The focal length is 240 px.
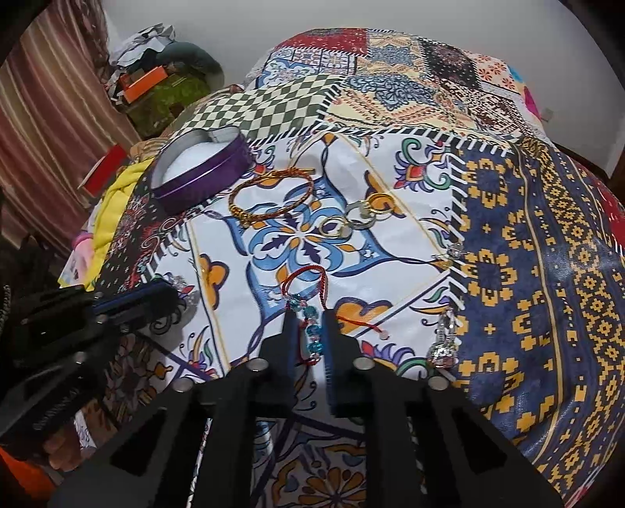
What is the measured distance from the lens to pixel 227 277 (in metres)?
0.146

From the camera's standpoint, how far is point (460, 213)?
5.33 inches

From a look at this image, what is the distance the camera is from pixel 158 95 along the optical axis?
96.4 cm

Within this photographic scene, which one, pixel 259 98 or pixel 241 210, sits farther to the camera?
pixel 259 98

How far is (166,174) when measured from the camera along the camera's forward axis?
8.15 inches

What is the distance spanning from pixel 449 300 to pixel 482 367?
4.3 centimetres

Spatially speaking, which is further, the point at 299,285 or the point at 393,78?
the point at 393,78

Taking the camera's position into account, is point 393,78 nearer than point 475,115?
Yes

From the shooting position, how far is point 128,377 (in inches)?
4.47

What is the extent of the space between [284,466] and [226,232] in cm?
15.0

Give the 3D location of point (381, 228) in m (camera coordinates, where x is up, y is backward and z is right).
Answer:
(0.019, -0.152, 0.050)

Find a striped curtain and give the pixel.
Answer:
[47, 117]

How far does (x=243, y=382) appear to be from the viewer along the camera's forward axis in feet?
0.227

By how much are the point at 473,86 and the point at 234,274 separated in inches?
24.54

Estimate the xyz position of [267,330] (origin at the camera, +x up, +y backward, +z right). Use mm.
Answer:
(-38, -124, -20)

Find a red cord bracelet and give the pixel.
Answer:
(313, 309)

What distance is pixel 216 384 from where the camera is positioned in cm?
6.8

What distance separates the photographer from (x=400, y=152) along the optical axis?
154mm

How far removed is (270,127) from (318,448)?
0.263 m
